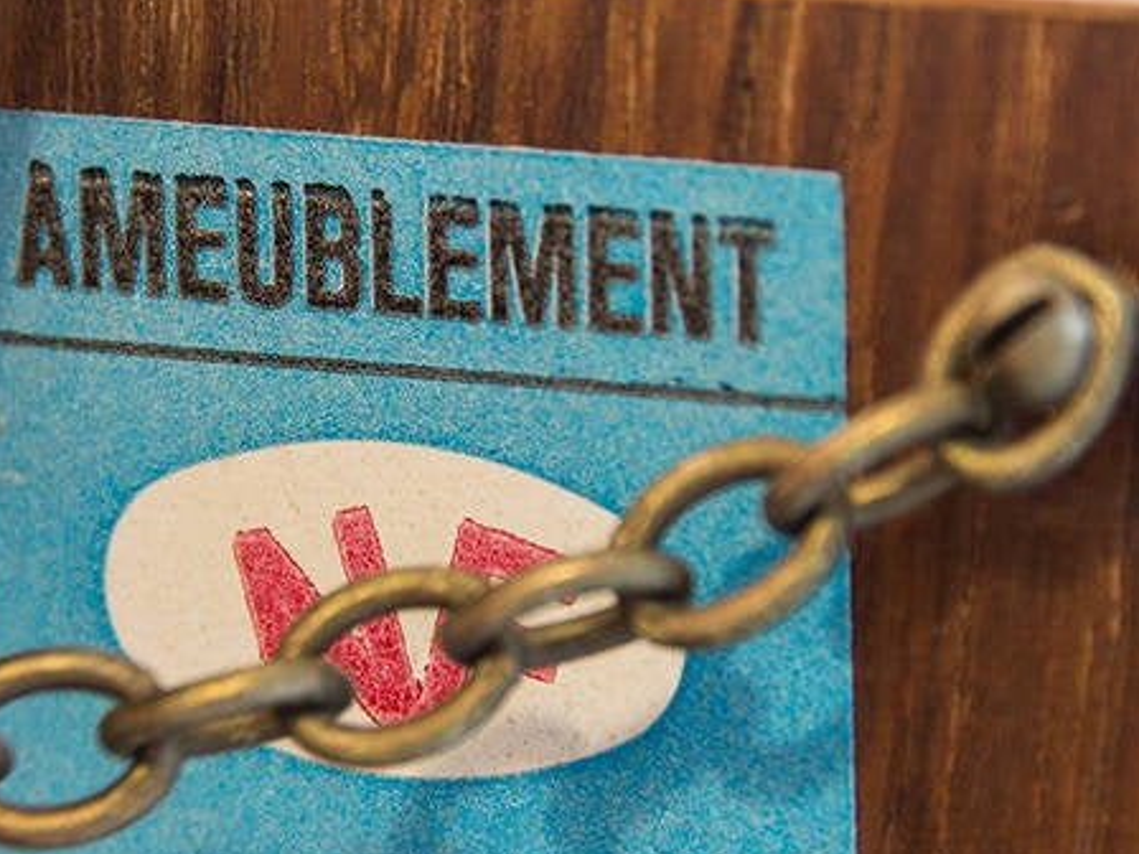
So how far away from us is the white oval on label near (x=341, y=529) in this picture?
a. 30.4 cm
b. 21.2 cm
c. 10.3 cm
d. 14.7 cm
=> b
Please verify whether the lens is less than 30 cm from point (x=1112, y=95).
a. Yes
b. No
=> a
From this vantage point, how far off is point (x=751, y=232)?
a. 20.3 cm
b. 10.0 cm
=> a
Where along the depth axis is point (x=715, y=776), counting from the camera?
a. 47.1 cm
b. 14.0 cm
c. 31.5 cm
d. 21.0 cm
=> d
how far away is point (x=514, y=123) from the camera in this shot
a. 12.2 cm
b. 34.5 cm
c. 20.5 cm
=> c
